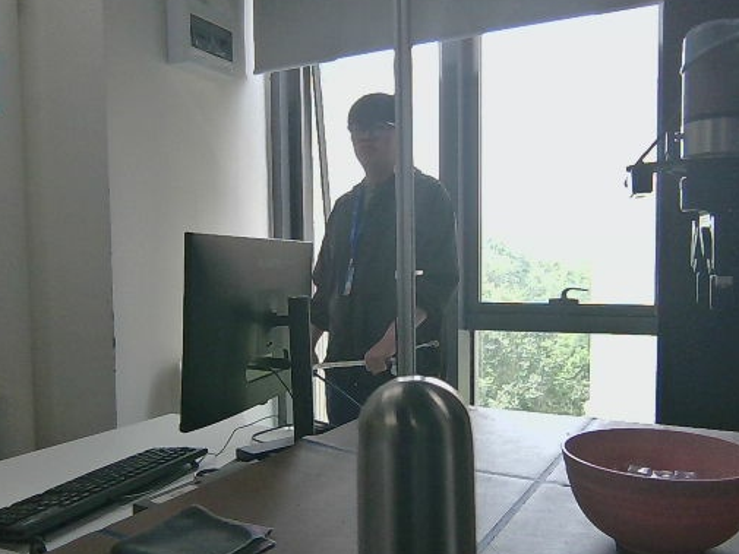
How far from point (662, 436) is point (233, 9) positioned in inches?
102.11

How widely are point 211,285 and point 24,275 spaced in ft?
5.175

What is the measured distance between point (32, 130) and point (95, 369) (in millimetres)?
857

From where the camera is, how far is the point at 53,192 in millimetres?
2357

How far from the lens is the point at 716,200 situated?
30.70 inches

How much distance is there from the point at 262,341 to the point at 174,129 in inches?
60.44

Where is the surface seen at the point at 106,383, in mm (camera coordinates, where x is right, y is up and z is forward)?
(-889, -361, 2287)

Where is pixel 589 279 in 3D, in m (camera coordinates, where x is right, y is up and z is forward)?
(0.856, -0.012, 2.656)

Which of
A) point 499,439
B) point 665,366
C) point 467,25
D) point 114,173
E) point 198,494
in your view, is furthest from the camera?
point 467,25

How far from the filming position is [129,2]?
2.372 meters

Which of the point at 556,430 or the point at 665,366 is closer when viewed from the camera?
the point at 556,430

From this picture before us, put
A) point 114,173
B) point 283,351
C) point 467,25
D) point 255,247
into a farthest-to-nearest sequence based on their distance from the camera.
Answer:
1. point 467,25
2. point 114,173
3. point 283,351
4. point 255,247

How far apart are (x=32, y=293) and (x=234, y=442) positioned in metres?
1.331

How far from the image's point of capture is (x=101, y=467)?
1.237m

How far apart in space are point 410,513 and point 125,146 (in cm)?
241.8

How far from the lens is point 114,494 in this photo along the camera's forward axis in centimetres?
111.2

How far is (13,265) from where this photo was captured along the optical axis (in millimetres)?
2355

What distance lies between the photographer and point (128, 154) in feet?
7.718

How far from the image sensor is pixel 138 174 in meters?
2.392

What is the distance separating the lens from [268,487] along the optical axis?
89.6 centimetres

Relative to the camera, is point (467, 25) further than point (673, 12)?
Yes

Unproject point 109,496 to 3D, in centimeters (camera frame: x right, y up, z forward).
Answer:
(-42.6, -35.9, 109.9)

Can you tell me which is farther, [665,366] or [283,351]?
[665,366]
